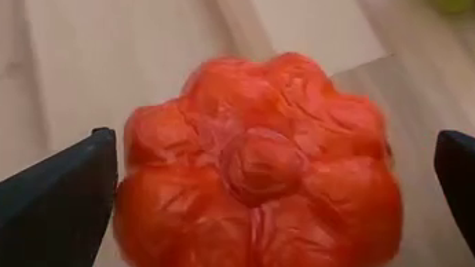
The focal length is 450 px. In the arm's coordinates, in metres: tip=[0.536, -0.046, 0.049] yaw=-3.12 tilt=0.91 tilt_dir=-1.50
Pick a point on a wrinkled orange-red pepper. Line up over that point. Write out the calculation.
Wrinkled orange-red pepper: at (259, 180)
Where the gripper would land: (284, 146)
Error right in the picture ≈ -0.006 m
Error up in the picture ≈ -0.010 m
Picture right, in the arm's axes = (cos(yaw), sin(yaw)) = (cos(-3.12), sin(-3.12)) = (-1.000, -0.022)
Picture up, in the arm's axes = (-sin(yaw), cos(yaw)) = (0.022, -1.000)
Move = error right × picture right + error up × picture up = -0.006 × (-1.000, -0.022) + (-0.010) × (0.022, -1.000) = (0.006, 0.010) m
Target = tip + move = (0.536, -0.046) + (0.006, 0.010) = (0.542, -0.036) m
Length of the move = √(0.006² + 0.010²) = 0.012 m
Lined up before the move (within 0.02 m)? 0.012 < 0.02, so yes
